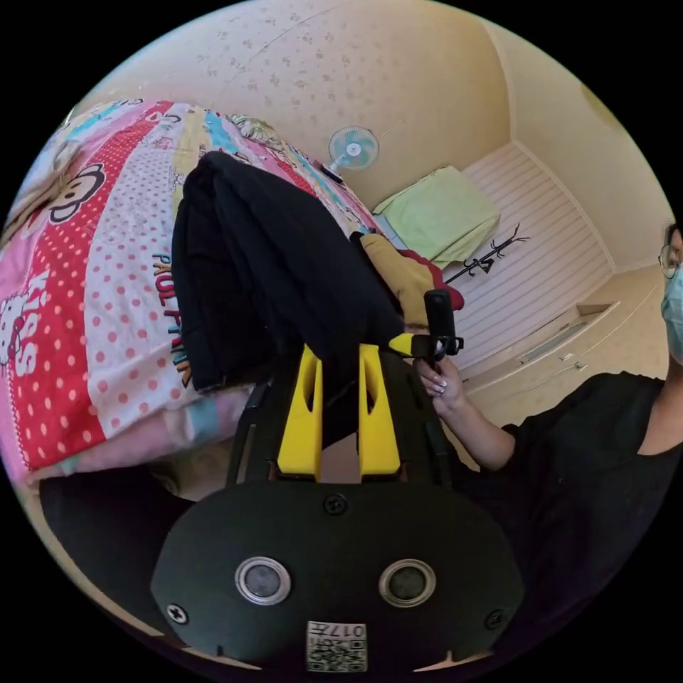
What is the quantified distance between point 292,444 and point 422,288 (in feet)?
1.83

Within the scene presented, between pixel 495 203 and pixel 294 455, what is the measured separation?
2.72 metres

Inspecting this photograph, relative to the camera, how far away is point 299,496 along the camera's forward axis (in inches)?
1.86

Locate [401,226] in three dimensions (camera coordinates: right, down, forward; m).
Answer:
(0.578, -1.254, 1.786)

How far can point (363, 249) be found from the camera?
0.55 m

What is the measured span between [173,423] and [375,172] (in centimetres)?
215.6

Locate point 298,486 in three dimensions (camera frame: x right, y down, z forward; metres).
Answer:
(-0.014, 0.040, 0.049)

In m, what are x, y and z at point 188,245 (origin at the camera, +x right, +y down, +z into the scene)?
(-0.168, -0.111, 0.158)

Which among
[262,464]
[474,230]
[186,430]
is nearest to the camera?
[262,464]

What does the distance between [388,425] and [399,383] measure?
0.03 meters

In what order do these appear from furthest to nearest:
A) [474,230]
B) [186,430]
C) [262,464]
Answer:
[474,230] > [186,430] > [262,464]

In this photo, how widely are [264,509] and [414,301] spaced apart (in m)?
0.52

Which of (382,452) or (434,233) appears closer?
(382,452)

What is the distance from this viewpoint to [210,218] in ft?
0.61

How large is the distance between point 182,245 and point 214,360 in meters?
0.14

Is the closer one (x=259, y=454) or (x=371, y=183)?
(x=259, y=454)

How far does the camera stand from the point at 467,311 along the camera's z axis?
6.489 ft

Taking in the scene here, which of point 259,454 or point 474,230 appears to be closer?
point 259,454

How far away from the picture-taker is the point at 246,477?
0.06 metres

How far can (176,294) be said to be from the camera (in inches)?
5.77

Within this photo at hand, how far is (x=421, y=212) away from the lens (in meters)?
1.67

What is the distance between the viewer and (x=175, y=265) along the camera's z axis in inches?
5.89

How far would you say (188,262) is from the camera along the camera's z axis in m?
0.16
